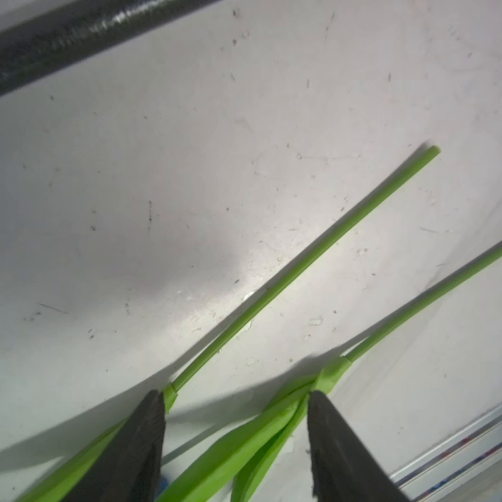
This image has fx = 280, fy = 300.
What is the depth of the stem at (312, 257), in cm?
13.5
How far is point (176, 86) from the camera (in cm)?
10.8
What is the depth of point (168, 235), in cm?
12.3
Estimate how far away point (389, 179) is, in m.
0.139
